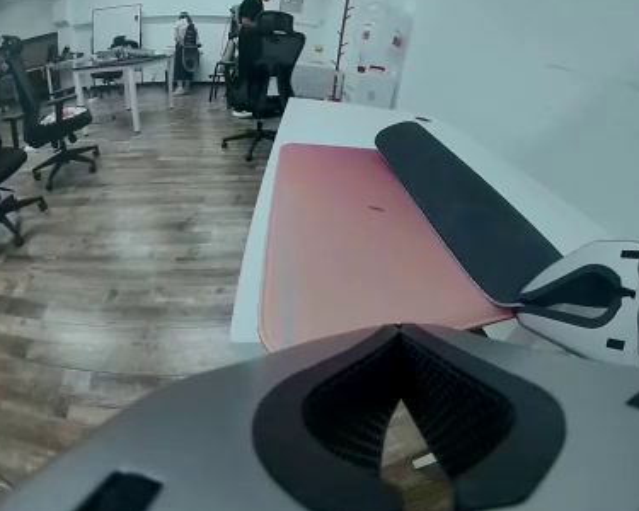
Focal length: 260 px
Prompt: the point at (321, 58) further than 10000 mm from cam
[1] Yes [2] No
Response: 2

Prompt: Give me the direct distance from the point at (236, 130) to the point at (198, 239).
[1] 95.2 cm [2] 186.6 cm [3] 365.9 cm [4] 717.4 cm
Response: 2

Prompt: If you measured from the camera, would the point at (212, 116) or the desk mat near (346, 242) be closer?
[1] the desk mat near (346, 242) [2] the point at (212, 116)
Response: 1

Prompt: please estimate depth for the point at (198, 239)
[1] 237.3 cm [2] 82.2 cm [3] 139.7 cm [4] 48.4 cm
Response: 3

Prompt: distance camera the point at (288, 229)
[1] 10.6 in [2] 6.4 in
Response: 1

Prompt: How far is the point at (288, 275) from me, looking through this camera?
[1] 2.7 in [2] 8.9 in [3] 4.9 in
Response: 2

